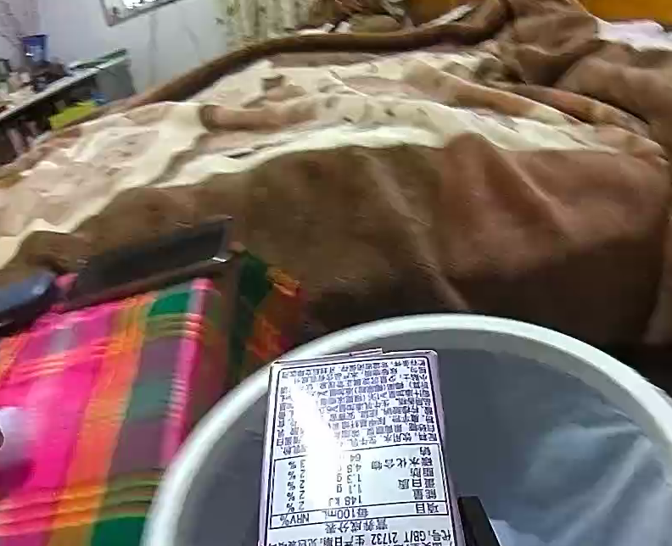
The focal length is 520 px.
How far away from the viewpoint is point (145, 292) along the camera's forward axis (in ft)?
1.29

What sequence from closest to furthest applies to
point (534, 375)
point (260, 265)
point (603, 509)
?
point (603, 509), point (534, 375), point (260, 265)

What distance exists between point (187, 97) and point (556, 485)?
1.53 meters

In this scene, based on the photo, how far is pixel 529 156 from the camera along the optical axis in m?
0.61

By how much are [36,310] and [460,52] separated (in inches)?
48.40

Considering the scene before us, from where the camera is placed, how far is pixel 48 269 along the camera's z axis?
1.938ft

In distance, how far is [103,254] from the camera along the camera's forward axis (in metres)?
0.45

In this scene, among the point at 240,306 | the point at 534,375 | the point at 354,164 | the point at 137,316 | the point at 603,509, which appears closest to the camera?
the point at 603,509

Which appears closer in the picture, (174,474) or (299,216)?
(174,474)

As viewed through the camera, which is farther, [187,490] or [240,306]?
[240,306]

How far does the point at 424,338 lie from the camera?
0.28 meters

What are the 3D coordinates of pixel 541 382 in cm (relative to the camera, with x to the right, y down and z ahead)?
(10.6, 5.4, 25.1)

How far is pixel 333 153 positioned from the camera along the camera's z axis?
2.115 ft

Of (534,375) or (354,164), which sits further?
(354,164)

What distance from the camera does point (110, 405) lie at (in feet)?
0.94

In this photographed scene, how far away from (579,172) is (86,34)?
8.645 feet

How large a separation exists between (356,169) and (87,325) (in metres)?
0.37

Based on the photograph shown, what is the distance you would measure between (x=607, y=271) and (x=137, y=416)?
0.53 m

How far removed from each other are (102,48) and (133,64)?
20.5cm

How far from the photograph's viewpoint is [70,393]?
0.31m

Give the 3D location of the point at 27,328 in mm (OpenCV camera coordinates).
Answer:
(-271, 35, 402)

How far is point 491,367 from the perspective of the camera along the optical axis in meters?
0.27

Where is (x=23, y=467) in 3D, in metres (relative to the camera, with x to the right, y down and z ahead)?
(-0.190, 0.105, 0.257)
